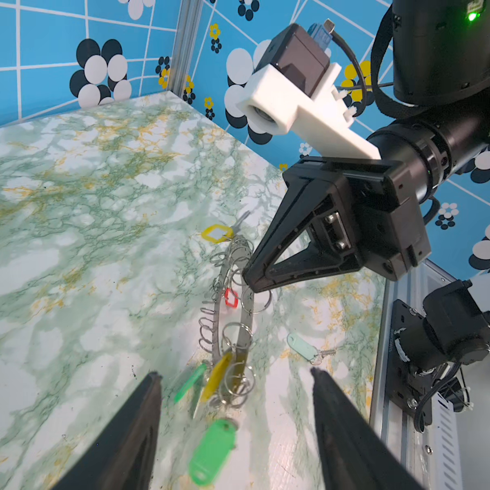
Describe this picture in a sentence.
A black robot gripper reaches over a marble-patterned table toward a narrow rack of wire loops with colourful tagged items around it, in front of a blue wall with flower designs.
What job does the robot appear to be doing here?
It seems to be handling or sorting small colour-tagged items around a rack of wire loops.
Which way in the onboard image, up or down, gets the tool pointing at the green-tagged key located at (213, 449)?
Go down.
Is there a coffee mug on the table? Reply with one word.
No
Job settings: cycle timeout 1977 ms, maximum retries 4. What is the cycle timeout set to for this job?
1977 ms
